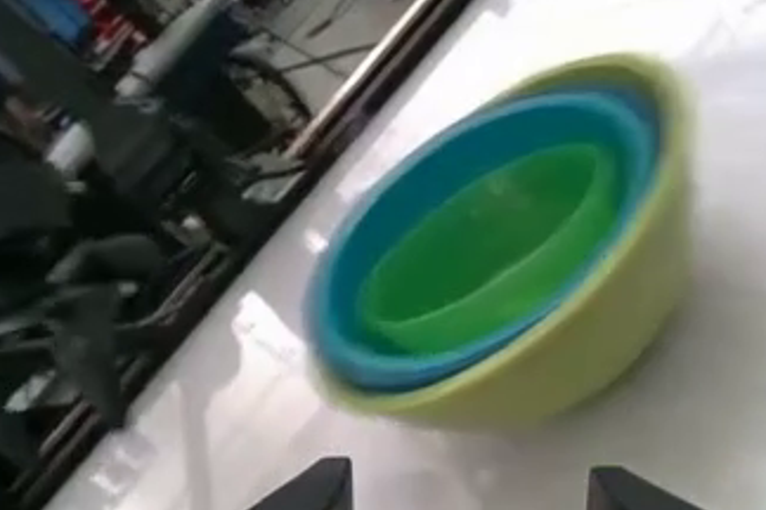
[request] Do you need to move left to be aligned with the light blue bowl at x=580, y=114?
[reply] no
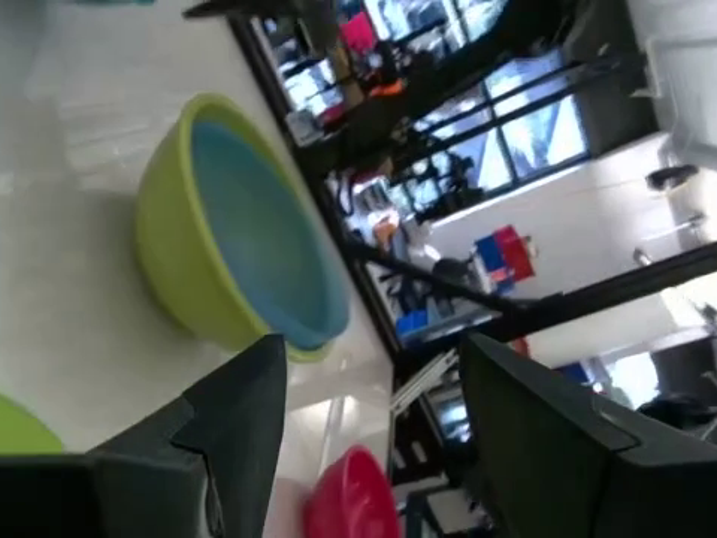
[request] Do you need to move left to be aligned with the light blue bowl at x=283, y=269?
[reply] yes
